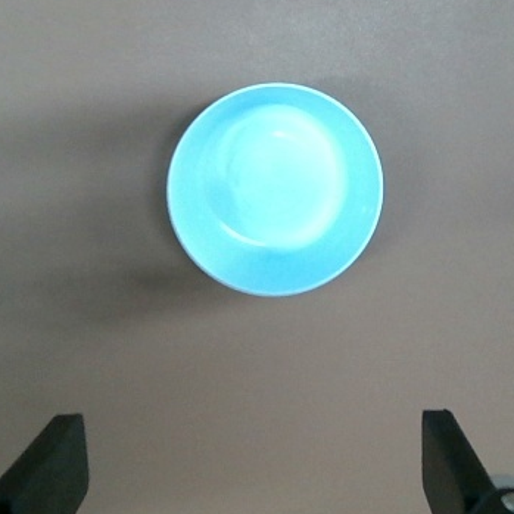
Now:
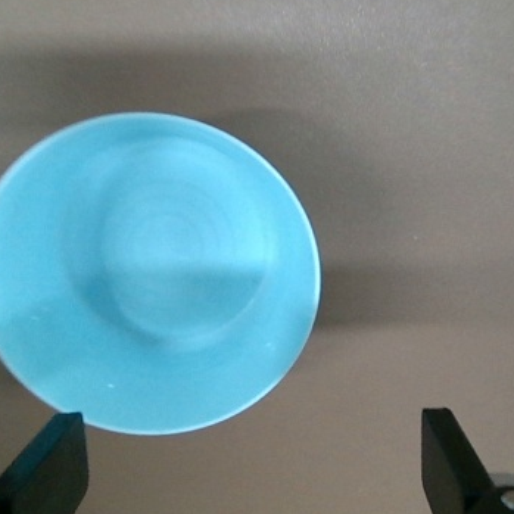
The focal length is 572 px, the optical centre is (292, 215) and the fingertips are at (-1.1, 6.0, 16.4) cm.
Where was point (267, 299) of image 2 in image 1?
[343, 210]
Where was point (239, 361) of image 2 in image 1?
[327, 251]
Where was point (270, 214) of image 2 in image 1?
[341, 151]
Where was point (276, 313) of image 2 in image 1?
[350, 218]
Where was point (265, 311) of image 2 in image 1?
[343, 218]
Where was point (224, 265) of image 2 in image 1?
[312, 191]
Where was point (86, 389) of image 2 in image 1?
[233, 269]
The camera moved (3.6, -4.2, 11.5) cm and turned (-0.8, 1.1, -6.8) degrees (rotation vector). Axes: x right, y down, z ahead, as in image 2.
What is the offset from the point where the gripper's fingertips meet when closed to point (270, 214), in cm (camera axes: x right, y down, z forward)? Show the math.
Match in image 1: (341, 151)
Lens distortion: small
Without the rotation = (341, 151) rotated by (0.8, -1.1, 6.8) degrees = (338, 149)
Shift in x = 338 - 270 = 68 px
Pixels from centre = 338 - 292 = 46 px
Depth = (focal length * move right - pixels from centre * move ahead) / shift = (572 * 3.6 - 46 * 11.5) / 68 = (2059.2 - 529) / 68 = 1530.2 / 68 = 22.5 cm
Right of the camera = (x - centre x) * depth / focal length = (270 - 292) * 22.5 / 572 = -0.9 cm
Down from the camera = (y - centre y) * depth / focal length = (214 - 215) * 22.5 / 572 = 0.0 cm
Offset = (right, down, depth) - fingertips = (-0.9, 0.0, 22.5) - (-1.1, 6.0, 16.4) = (0.2, -6.0, 6.1) cm
Would closing now pinch that exact spot? no
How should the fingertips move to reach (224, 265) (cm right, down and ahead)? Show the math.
Match in image 1: (312, 191)
Lens distortion: small
Without the rotation = (312, 191) rotated by (0.8, -1.1, 6.8) degrees = (304, 185)
Shift in x = 304 - 224 = 80 px
Pixels from centre = 304 - 292 = 12 px
Depth = (focal length * move right - pixels from centre * move ahead) / shift = (572 * 3.6 - 12 * 11.5) / 80 = (2059.2 - 138) / 80 = 1921.2 / 80 = 24.0 cm
Right of the camera = (x - centre x) * depth / focal length = (224 - 292) * 24.0 / 572 = -2.9 cm
Down from the camera = (y - centre y) * depth / focal length = (265 - 215) * 24.0 / 572 = 2.1 cm
Offset = (right, down, depth) - fingertips = (-2.9, 2.1, 24.0) - (-1.1, 6.0, 16.4) = (-1.8, -3.9, 7.6) cm
Would closing now pinch that exact spot? no
